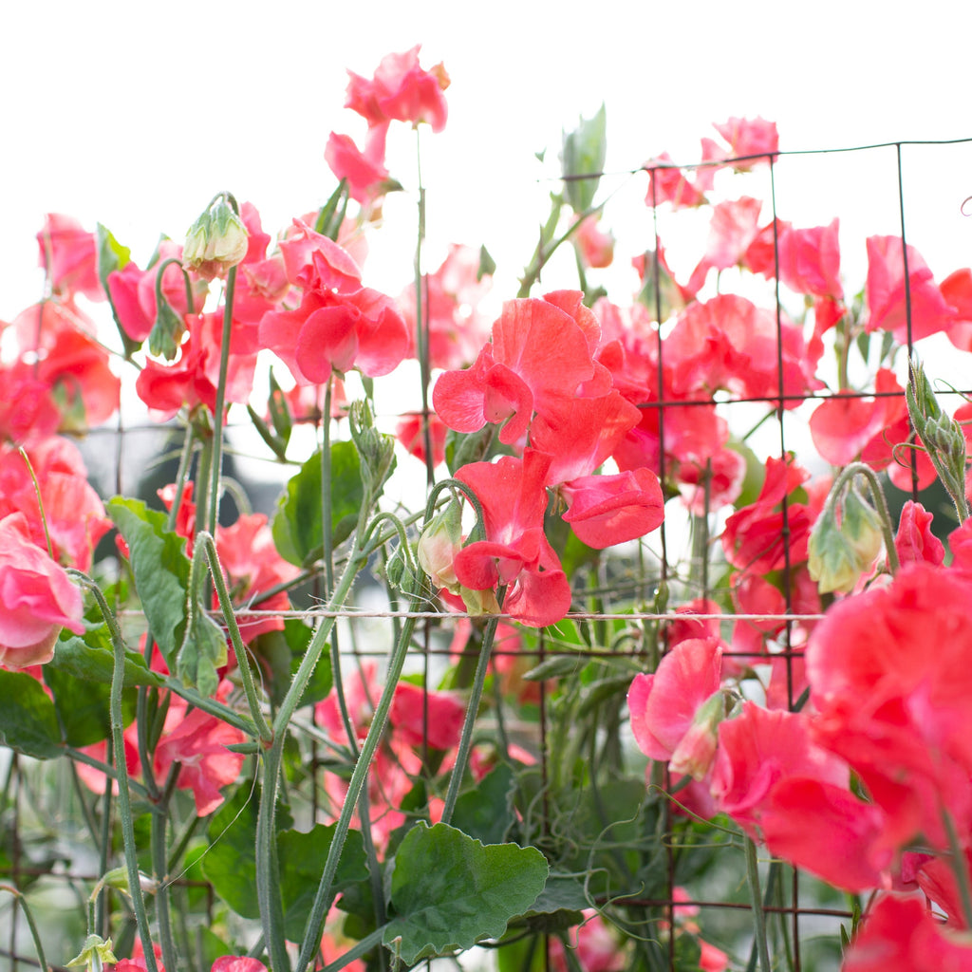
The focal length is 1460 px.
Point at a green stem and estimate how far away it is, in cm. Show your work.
Position in the image: (219, 396)
Edge pixels: (211, 530), (234, 203)
Span in pixels = sqrt((234 - 211)^2 + (530 - 203)^2) = 328 px
Real span ≈ 10.3 cm
Depth = focal length * real span / span in pixels = 1460 * 10.3 / 328 = 45.8 cm
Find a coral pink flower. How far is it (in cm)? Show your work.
Position in the image: (795, 796)
Edge pixels: (725, 720), (879, 884)
Span in pixels = sqrt((879 - 725)^2 + (884 - 720)^2) = 225 px
Real span ≈ 4.8 cm
Depth = focal length * real span / span in pixels = 1460 * 4.8 / 225 = 31.1 cm
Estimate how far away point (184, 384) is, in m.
0.49
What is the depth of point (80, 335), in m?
0.62
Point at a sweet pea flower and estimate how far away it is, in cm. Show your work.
Position in the image: (677, 701)
Edge pixels: (658, 759), (696, 639)
Span in pixels = sqrt((696 - 658)^2 + (759 - 639)^2) = 126 px
Real span ≈ 3.3 cm
Depth = focal length * real span / span in pixels = 1460 * 3.3 / 126 = 38.2 cm
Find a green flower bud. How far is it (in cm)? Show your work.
Position in the image: (844, 542)
Edge pixels: (825, 593), (860, 495)
Span in pixels = sqrt((860 - 825)^2 + (593 - 495)^2) = 104 px
Real span ≈ 2.6 cm
Depth = focal length * real span / span in pixels = 1460 * 2.6 / 104 = 36.5 cm
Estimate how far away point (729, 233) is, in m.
0.58
